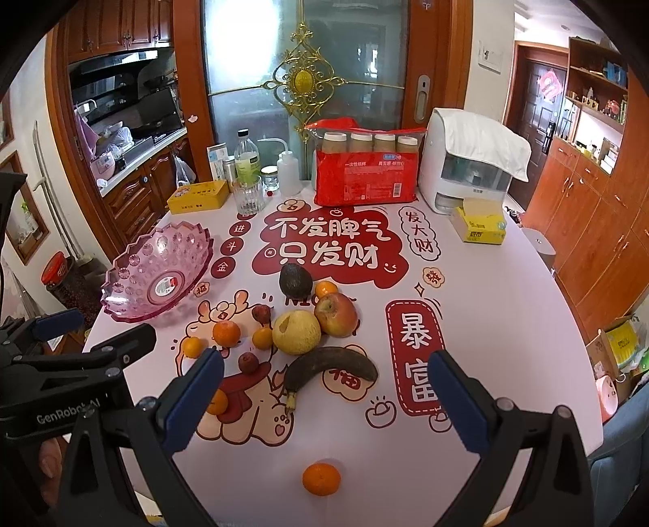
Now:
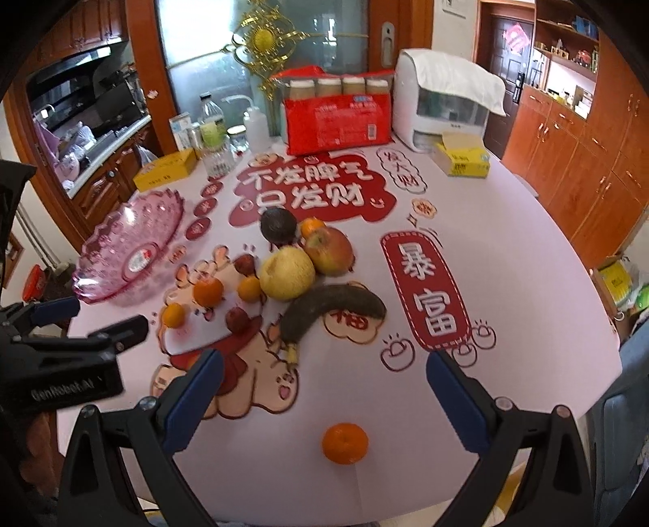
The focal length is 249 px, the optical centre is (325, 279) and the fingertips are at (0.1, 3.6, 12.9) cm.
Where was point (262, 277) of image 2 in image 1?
[275, 332]
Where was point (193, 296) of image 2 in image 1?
[212, 333]
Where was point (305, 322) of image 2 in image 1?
[306, 375]
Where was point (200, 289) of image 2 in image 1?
[220, 330]
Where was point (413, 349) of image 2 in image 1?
[395, 411]
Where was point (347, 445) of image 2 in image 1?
[321, 481]
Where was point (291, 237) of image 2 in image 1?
[306, 295]
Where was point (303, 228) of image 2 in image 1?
[317, 289]
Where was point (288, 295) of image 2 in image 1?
[295, 352]
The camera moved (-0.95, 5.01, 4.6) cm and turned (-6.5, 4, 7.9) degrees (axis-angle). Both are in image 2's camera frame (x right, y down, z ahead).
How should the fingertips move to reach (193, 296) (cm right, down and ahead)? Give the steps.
Match in image 1: (212, 333)
Lens distortion: too large to triangulate
Depth by eye ≈ 30.9 cm
Right of the camera ≈ -18.3 cm
Down from the camera ≈ 2.3 cm
From the fingertips = (right, down, depth) - fingertips = (-18.3, 2.3, 30.9) - (0.1, 3.6, 12.9) = (-18.4, -1.3, 18.0) cm
Between the fingers? no
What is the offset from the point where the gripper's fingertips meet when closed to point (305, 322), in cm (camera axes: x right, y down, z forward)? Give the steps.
Match in image 1: (306, 375)
Lens distortion: too large to triangulate
Depth by eye ≈ 29.2 cm
Right of the camera = (x - centre x) * depth / focal length = (305 - 325) * 29.2 / 249 = -2.3 cm
Down from the camera = (y - centre y) * depth / focal length = (322 - 279) * 29.2 / 249 = 5.0 cm
From the fingertips = (right, down, depth) - fingertips = (-2.3, 5.0, 29.2) - (0.1, 3.6, 12.9) = (-2.4, 1.4, 16.3) cm
Between the fingers? no
